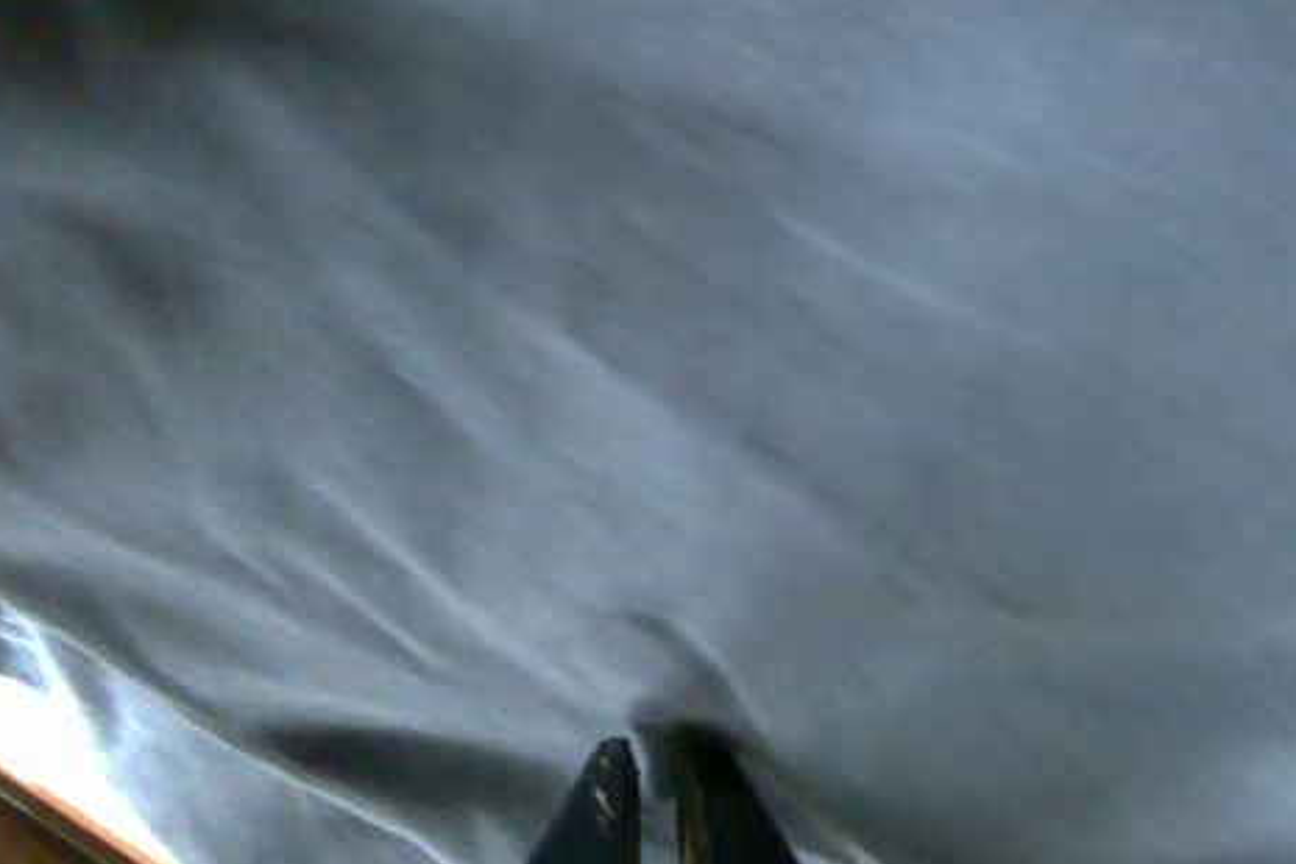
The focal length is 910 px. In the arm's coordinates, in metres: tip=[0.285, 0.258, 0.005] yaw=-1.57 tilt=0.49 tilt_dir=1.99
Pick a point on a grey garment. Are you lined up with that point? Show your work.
Grey garment: pixel (862, 355)
Going straight down, the gripper lands at: (704, 729)
Gap right in the picture ≈ 0.010 m
Gap up in the picture ≈ 0.046 m
Picture right, in the arm's axes = (cos(yaw), sin(yaw)) = (cos(-1.57), sin(-1.57)) = (0.001, -1.000)
Picture up, in the arm's axes = (-sin(yaw), cos(yaw)) = (1.000, 0.001)
Move = gap right × picture right + gap up × picture up = 0.010 × (0.001, -1.000) + 0.046 × (1.000, 0.001) = (0.046, -0.010) m
Target = tip + move = (0.285, 0.258) + (0.046, -0.010) = (0.331, 0.248) m
Length of the move = √(0.046² + (-0.010)²) = 0.047 m
Lined up (within 0.02 m)? 0.047 ≥ 0.02, so no
